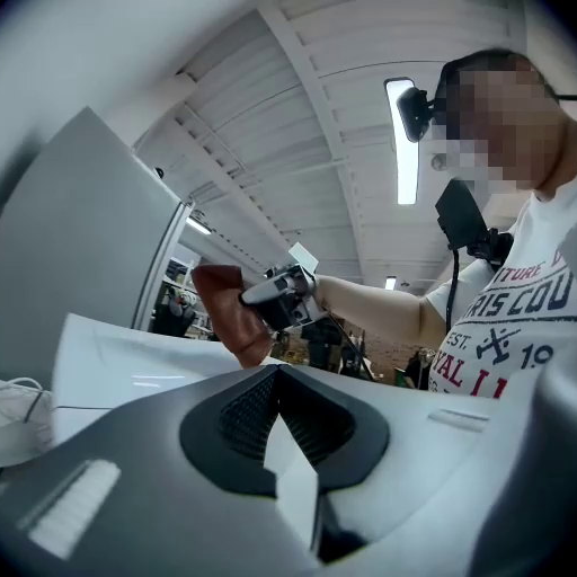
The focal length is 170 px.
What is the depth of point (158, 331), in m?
1.77
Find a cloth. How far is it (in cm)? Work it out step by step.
Position in the image: (238, 325)
Opposite edges: (212, 323), (248, 306)
Size in pixels = sqrt((248 - 212)**2 + (323 - 306)**2) = 40 px
Actual size ~ 5.9 cm
Depth = focal length * actual size / size in pixels = 170 * 5.9 / 40 = 25.1 cm
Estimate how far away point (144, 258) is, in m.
0.52
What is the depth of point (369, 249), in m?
3.10
